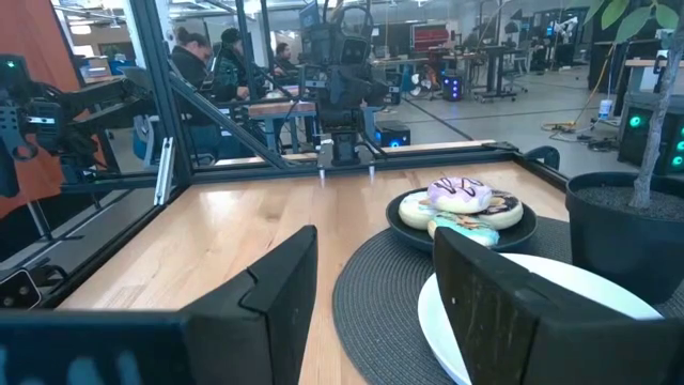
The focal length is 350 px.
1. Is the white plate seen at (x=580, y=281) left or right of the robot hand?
Right, judging by the image.
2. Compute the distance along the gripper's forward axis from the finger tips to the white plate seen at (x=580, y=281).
About 19.3 cm.
